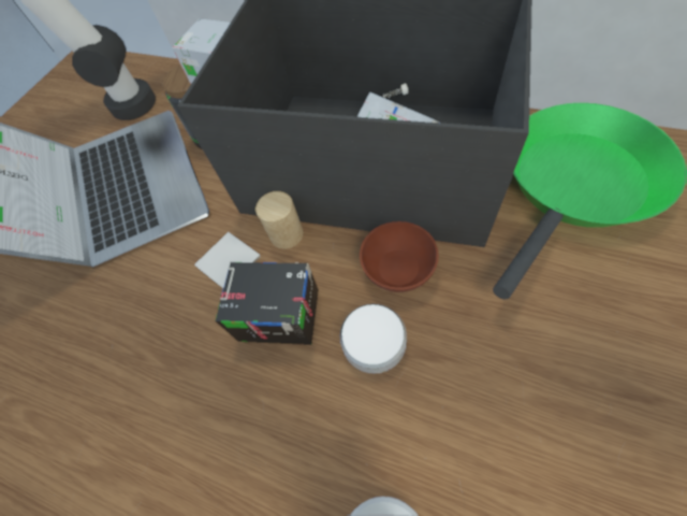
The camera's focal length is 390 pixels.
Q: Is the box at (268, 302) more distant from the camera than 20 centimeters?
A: yep
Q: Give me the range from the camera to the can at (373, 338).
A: 49.0 centimeters
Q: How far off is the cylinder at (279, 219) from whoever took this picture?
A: 54.7 centimeters
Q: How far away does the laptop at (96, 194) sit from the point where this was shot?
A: 70.6 centimeters
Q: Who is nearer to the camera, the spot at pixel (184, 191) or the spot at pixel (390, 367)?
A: the spot at pixel (390, 367)
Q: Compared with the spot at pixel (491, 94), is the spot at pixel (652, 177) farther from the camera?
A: nope
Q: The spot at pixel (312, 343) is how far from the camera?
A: 53.2 centimeters
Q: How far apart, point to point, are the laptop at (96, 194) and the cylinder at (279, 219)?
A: 39.8 centimeters
